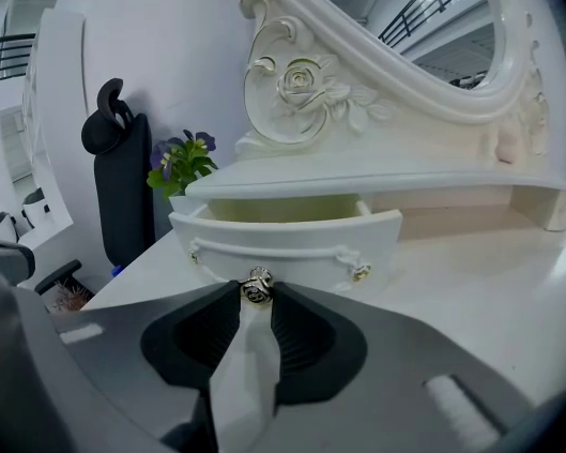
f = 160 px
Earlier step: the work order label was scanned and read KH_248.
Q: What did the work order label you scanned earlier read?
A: The work order label read KH_248.
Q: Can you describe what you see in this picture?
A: A gripper is at the metal rose-shaped knob of an open drawer on an ornate white vanity, with a mirror above, purple flowers beside it and a black chair in the background.
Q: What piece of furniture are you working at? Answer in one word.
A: Vanity
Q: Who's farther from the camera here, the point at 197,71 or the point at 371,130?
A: The point at 197,71.
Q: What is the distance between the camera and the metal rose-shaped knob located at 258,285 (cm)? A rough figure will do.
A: Approx. 11 cm.
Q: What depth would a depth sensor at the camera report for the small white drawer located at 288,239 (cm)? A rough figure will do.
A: Approx. 10 cm.
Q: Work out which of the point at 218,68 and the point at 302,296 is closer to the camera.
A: The point at 302,296.
